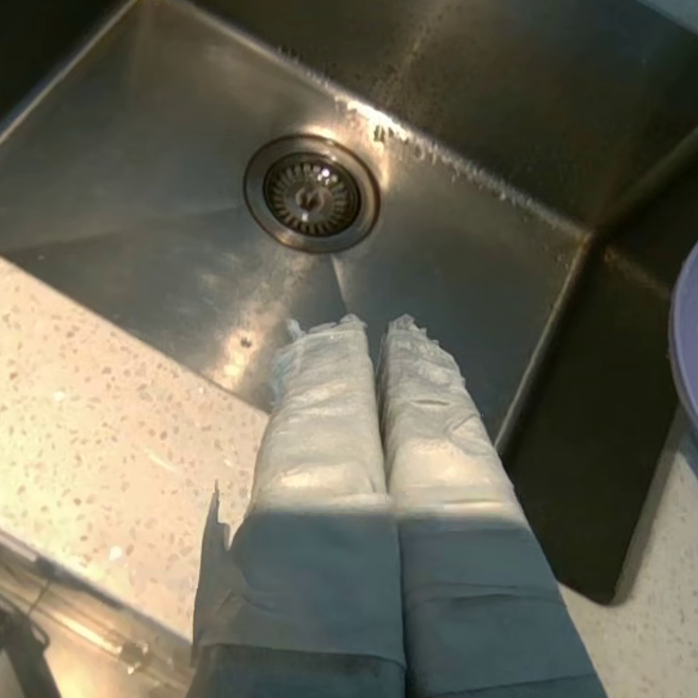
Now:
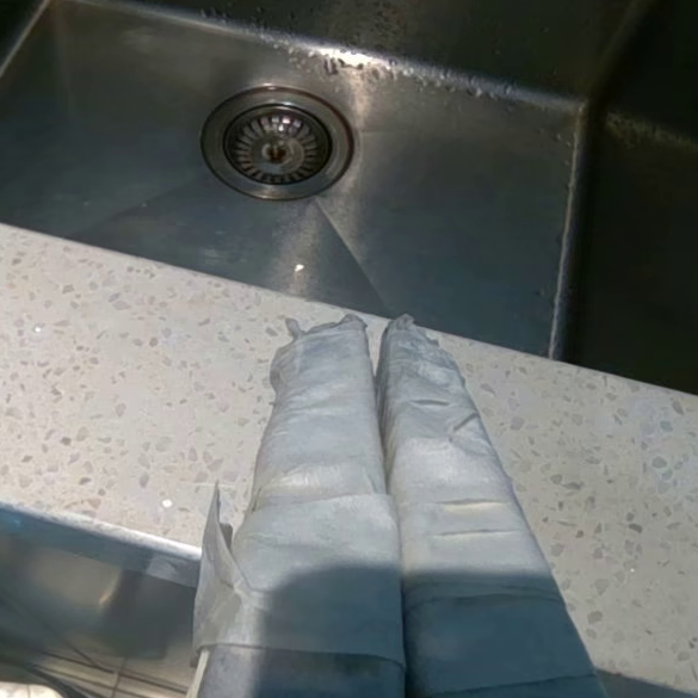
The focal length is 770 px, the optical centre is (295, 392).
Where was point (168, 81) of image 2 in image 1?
[231, 105]
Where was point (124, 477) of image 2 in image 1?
[114, 544]
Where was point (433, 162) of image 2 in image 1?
[443, 251]
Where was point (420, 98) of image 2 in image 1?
[450, 186]
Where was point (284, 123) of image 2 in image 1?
[323, 175]
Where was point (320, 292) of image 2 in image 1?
hidden
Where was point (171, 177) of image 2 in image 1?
[209, 200]
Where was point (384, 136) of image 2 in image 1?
[408, 213]
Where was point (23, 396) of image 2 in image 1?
[51, 456]
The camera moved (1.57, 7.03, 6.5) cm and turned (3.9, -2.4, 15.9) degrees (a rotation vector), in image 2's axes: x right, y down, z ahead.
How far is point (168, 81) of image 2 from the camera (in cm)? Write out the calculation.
In image 1: (231, 105)
Lens distortion: small
Without the rotation = (231, 105) rotated by (-3.9, 2.4, -15.9) degrees = (197, 187)
Shift in y = 187 − 81 = 106 px
Pixels from centre = 187 − 392 = -205 px
Depth = (focal length × move down − pixels from centre × move ahead) / shift = (770 × 7.03 − (-205) × 6.5) / 106 = (5413.1 − (-1332.5)) / 106 = 6745.6 / 106 = 63.6 cm
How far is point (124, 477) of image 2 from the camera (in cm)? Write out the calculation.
In image 1: (114, 544)
Lens distortion: small
Without the rotation = (114, 544) rotated by (-3.9, 2.4, -15.9) degrees = (201, 637)
Shift in y = 637 − 477 = 160 px
Pixels from centre = 637 − 392 = 245 px
Depth = (focal length × move down − pixels from centre × move ahead) / shift = (770 × 7.03 − 245 × 6.5) / 160 = (5413.1 − 1592.5) / 160 = 3820.6 / 160 = 23.9 cm
